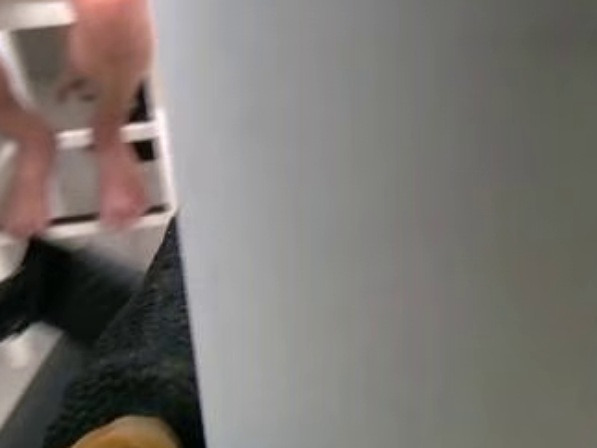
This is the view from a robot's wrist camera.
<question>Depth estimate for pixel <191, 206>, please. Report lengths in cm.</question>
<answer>Roughly 6.2 cm.</answer>
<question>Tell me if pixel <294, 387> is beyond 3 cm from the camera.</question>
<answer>Yes</answer>
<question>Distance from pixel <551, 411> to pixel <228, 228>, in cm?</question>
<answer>Estimated: 2.8 cm.</answer>
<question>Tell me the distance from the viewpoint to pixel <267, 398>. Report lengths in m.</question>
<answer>That's 0.064 m.</answer>
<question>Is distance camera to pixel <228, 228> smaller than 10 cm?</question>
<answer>Yes</answer>
